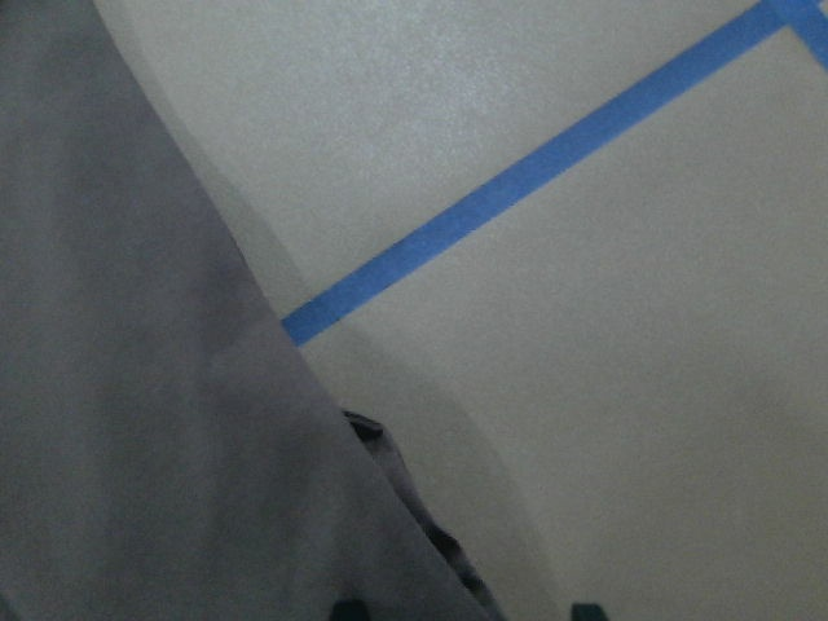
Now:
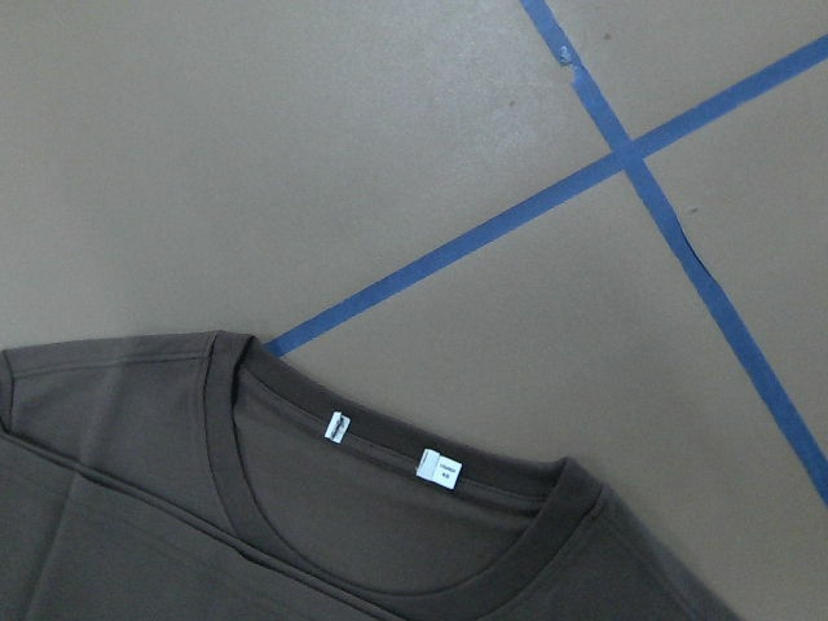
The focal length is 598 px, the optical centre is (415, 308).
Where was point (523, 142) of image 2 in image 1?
out of view
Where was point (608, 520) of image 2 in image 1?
out of view
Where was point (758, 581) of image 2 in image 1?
out of view
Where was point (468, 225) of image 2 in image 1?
[539, 139]
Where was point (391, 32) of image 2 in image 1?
out of view
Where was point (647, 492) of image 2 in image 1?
out of view
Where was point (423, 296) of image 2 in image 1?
[474, 264]
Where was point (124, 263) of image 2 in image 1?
out of view
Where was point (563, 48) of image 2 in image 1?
out of view
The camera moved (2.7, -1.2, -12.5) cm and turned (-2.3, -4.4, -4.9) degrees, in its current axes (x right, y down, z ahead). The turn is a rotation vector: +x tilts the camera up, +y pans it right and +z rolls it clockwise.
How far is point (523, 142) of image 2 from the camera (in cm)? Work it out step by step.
Same point in image 1: out of view, so can't triangulate
Depth by eye ~ 29.4 cm
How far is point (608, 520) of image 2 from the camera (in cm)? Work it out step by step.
Same point in image 1: out of view, so can't triangulate
Depth by eye ~ 26.3 cm
